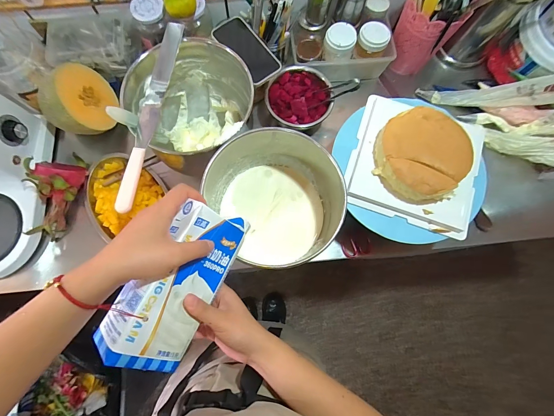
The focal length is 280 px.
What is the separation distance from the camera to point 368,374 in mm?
1313

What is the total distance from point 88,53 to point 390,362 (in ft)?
5.281

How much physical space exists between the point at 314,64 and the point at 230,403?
0.690 m

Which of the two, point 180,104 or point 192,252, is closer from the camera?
point 192,252

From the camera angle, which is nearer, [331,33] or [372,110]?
[372,110]

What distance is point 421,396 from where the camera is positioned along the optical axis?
1316mm

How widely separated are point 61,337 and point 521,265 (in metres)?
1.809

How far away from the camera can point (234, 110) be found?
2.152ft

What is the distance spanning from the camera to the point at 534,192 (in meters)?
0.736

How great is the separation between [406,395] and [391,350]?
0.205 metres

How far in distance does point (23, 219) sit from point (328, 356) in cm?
125.7

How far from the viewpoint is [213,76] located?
2.002 ft

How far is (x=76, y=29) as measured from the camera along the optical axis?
0.669 m

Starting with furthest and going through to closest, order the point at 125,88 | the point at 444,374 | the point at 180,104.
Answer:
the point at 444,374 → the point at 180,104 → the point at 125,88

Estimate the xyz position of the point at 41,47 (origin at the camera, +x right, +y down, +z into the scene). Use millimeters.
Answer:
(-534, -361, 633)

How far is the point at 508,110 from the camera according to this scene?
2.310 feet

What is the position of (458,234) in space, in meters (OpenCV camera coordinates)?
(0.330, 0.048, 0.528)

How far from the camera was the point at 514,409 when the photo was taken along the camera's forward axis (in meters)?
1.429

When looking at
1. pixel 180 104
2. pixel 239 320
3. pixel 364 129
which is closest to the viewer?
pixel 239 320

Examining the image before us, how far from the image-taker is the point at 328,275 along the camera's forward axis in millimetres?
1359

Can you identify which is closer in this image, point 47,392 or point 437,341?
point 47,392

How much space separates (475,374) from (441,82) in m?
1.302

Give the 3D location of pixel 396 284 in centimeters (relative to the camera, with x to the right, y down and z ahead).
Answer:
(57.7, 37.3, 139.2)
